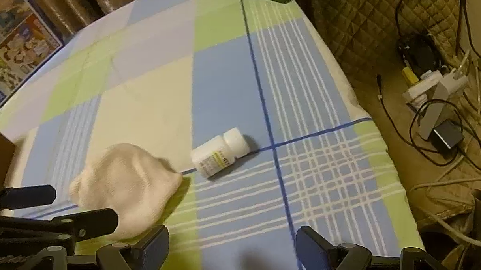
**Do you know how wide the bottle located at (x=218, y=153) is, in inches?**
Roughly 1.1 in

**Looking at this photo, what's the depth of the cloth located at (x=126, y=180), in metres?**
Roughly 0.243 m

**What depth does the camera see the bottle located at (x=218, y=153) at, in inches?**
Roughly 9.5 in

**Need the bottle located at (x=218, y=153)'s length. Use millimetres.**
Roughly 47 mm

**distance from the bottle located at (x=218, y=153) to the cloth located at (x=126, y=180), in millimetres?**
Roughly 83 mm

